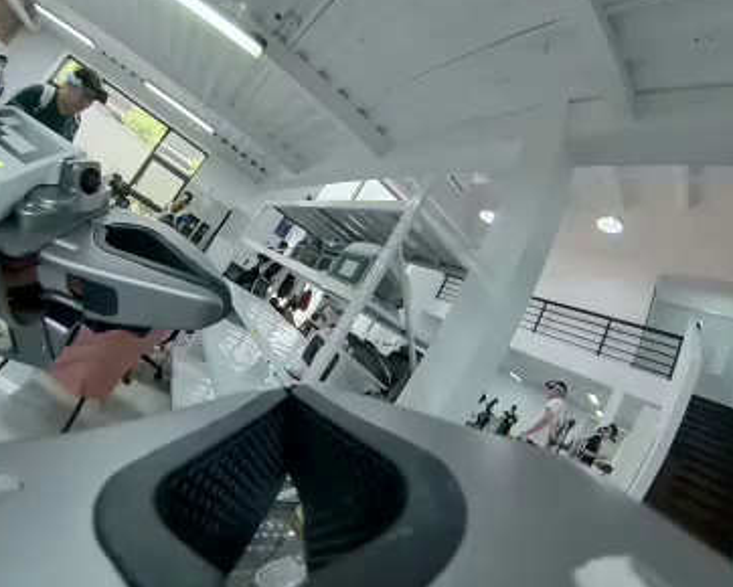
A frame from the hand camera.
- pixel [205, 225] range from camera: 4.5 metres
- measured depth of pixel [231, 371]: 1.8 metres
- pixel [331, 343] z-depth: 1.2 metres
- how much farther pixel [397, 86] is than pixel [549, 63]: 0.7 metres
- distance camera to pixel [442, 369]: 1.3 metres
